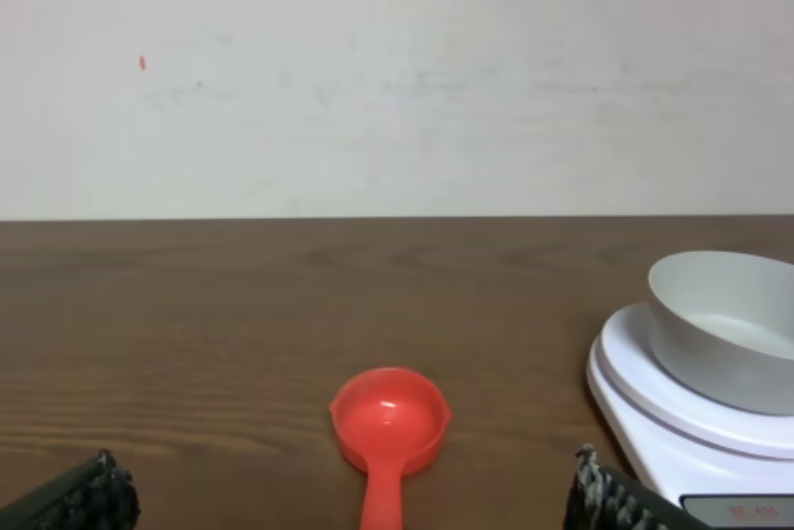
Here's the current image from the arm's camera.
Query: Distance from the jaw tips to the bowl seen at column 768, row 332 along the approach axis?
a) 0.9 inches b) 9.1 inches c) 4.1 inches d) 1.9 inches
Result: b
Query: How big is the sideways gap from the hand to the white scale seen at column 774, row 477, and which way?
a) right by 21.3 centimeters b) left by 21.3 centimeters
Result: a
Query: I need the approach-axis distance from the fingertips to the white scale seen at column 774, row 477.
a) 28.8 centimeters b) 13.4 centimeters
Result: b
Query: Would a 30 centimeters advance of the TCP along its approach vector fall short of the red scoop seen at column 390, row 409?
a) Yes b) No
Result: b
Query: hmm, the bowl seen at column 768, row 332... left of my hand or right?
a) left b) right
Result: b
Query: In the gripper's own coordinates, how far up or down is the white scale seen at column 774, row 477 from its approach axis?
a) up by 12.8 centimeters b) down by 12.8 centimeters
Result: b
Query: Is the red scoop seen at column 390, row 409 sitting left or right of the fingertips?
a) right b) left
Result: a
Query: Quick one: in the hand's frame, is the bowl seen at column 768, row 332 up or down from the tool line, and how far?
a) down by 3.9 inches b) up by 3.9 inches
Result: a
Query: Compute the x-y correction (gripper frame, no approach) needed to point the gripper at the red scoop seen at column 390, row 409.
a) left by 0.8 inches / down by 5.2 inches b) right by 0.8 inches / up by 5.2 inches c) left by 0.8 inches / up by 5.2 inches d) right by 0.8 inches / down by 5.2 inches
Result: d
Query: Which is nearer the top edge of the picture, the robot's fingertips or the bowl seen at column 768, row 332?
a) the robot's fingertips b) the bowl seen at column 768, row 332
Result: b
